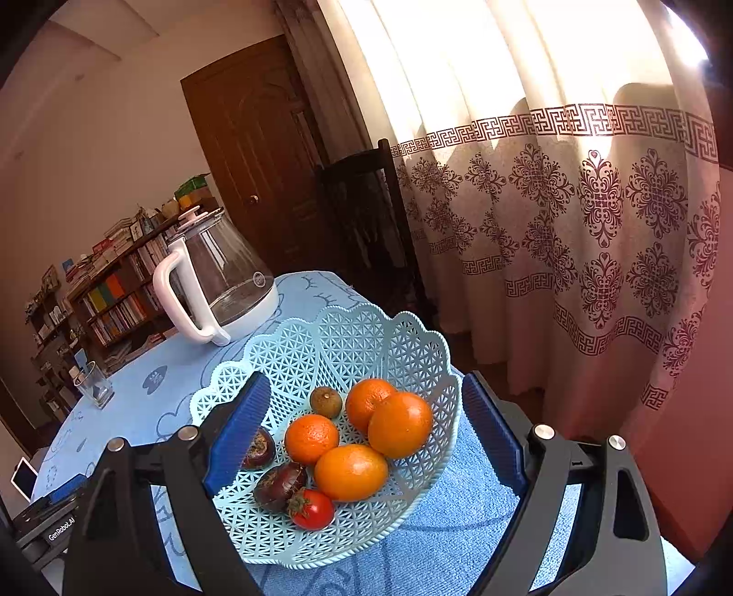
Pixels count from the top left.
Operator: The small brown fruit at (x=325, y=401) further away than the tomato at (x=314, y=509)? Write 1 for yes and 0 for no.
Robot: 1
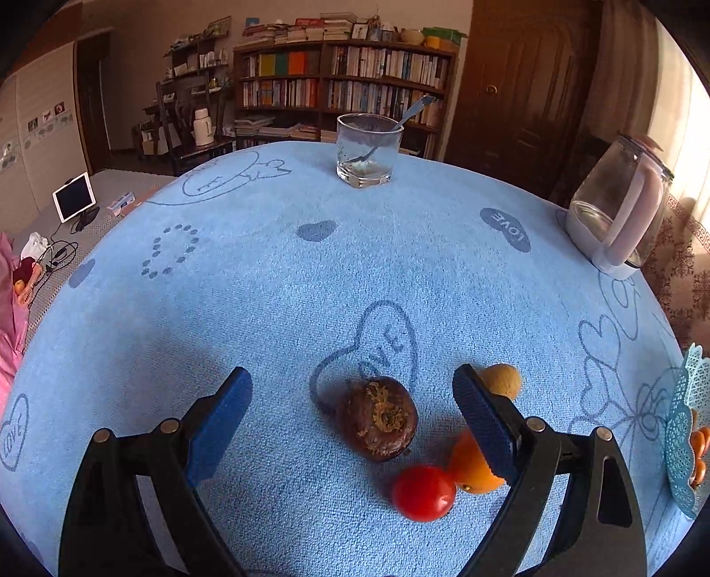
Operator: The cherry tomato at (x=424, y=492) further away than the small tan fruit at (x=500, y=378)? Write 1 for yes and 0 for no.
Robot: 0
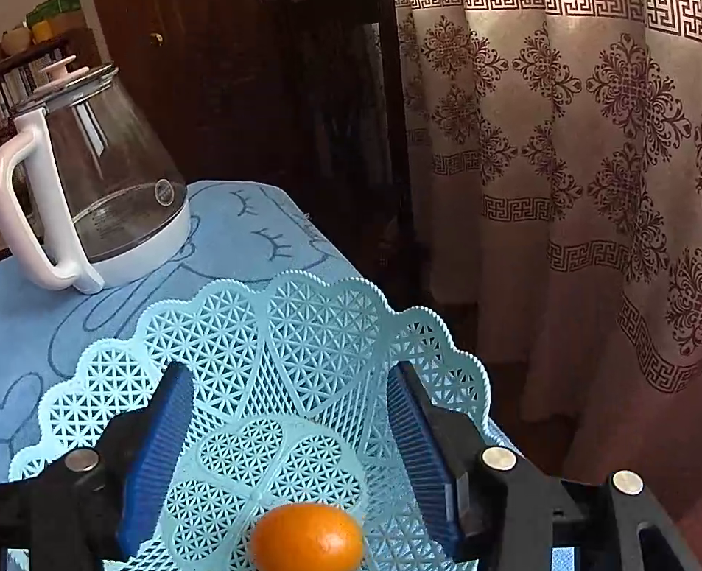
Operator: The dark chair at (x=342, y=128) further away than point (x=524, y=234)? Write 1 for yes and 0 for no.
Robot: 1
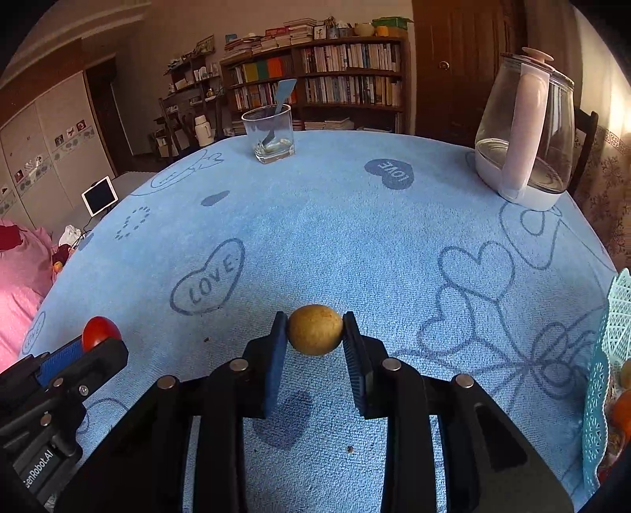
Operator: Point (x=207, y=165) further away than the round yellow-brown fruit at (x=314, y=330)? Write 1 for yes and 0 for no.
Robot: 1
